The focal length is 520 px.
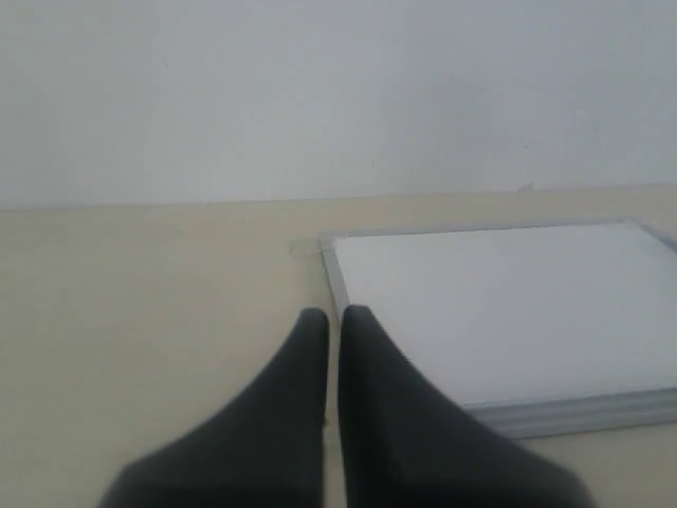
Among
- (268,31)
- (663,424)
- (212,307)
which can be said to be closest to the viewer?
(663,424)

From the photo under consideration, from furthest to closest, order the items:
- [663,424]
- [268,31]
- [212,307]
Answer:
[268,31]
[212,307]
[663,424]

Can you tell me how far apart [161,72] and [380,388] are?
23.70 inches

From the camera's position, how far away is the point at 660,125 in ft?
2.333

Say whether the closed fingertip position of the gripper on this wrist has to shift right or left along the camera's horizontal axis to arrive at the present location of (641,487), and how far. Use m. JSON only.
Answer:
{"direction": "right", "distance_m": 0.187}

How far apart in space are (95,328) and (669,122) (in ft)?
2.435

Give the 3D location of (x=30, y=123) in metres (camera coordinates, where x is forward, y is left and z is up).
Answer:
(0.613, 0.357, 0.125)

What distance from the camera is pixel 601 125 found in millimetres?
701

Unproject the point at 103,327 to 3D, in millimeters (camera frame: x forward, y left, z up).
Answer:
(457, 203, -85)

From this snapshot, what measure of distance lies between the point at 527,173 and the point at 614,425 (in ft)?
1.394

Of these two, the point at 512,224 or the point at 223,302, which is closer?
the point at 223,302

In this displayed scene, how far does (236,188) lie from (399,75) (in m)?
0.253

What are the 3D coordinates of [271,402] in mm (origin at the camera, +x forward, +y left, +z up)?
(75, 9, -25)

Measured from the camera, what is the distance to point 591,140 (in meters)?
0.710

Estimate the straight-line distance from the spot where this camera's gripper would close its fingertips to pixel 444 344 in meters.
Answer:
0.339

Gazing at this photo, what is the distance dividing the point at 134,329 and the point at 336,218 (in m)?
0.284

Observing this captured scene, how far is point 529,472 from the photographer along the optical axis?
56mm

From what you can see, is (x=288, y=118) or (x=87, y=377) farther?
(x=288, y=118)

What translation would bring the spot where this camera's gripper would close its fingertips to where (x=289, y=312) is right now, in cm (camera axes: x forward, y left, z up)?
(36.0, 4.5, -4.4)

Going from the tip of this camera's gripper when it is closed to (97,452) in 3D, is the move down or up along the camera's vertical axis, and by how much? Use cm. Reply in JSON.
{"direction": "down", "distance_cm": 11.3}

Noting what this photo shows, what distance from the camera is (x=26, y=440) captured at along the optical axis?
351 millimetres

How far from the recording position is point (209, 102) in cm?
62.7

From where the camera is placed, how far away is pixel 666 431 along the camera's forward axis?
36.5 cm

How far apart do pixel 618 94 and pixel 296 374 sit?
0.732 metres

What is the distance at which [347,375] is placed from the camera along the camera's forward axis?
98 millimetres

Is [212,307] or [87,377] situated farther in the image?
[212,307]

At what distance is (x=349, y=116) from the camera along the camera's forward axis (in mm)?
656
